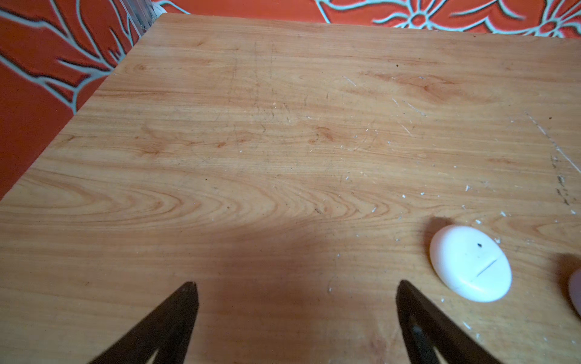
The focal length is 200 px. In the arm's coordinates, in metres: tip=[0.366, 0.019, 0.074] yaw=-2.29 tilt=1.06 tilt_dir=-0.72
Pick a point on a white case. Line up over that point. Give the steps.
White case: pixel (470, 263)
Where the gripper would land: (293, 303)
Offset right in the picture ≈ 0.124 m
Offset up in the picture ≈ 0.021 m
Picture right, in the arm's axes = (cos(yaw), sin(yaw)) = (cos(-2.29), sin(-2.29)) = (-0.659, -0.752)
Picture up, in the arm's axes = (-sin(yaw), cos(yaw)) = (0.752, -0.659)
Move = offset right · picture right + offset up · picture up = 0.124 · (-0.659, -0.752) + 0.021 · (0.752, -0.659) = (-0.066, -0.107) m
New position = tip + move = (0.366, 0.019) + (-0.066, -0.107) = (0.300, -0.088) m
Distance to move = √((-0.066)² + (-0.107)²) = 0.126 m
Lined up before the move (within 0.02 m)? 0.126 ≥ 0.02, so no
